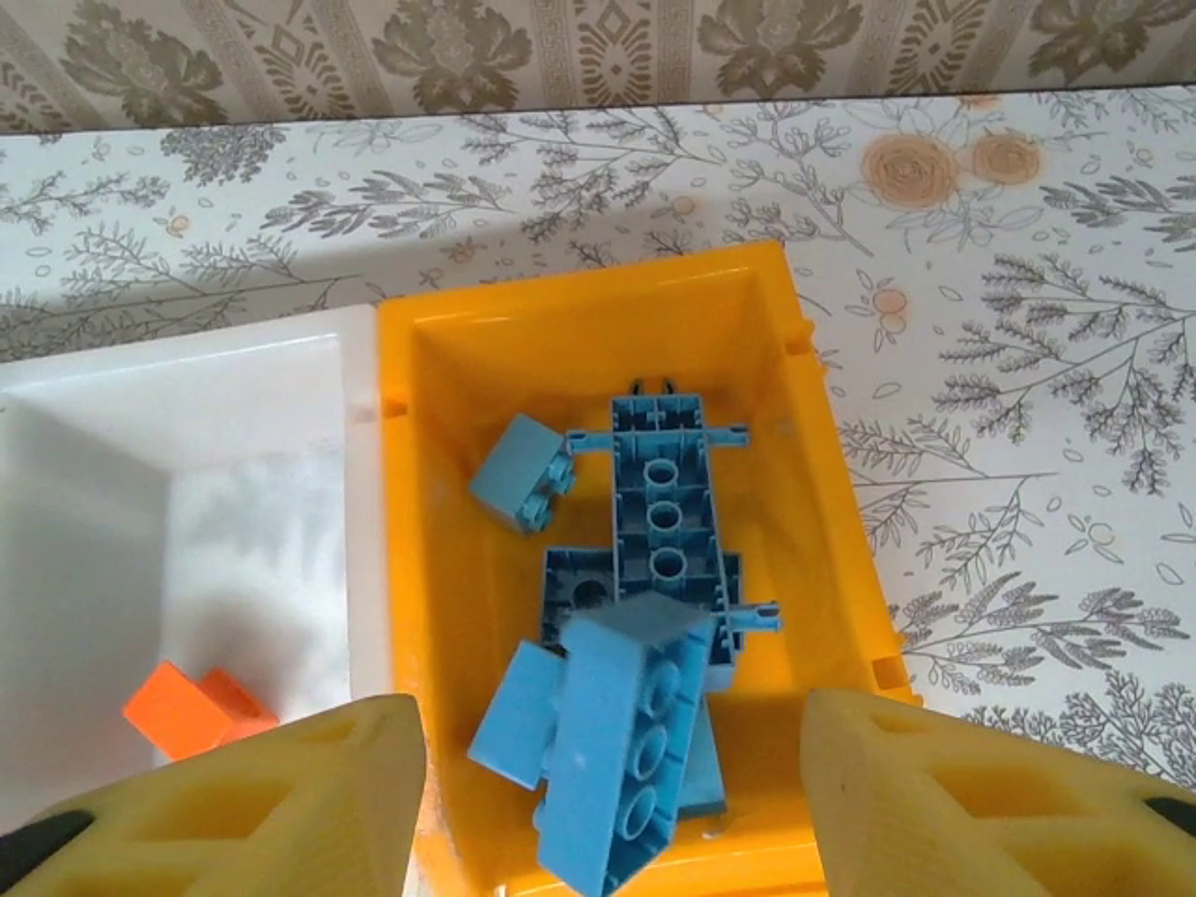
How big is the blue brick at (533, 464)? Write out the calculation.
Real size ≈ 3.3 cm
Endpoints: (500, 516), (555, 431)
Size in the image = sqrt((555 - 500)^2 + (516 - 431)^2) = 101 px
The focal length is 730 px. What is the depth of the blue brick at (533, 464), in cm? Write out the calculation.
Depth = focal length * real size / size in the image = 730 * 3.3 / 101 = 23.9 cm
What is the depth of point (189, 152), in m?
0.339
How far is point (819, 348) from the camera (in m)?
0.285
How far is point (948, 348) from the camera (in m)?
0.281
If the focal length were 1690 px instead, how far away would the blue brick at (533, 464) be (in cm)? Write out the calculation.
Depth = focal length * real size / size in the image = 1690 * 3.3 / 101 = 55.2 cm
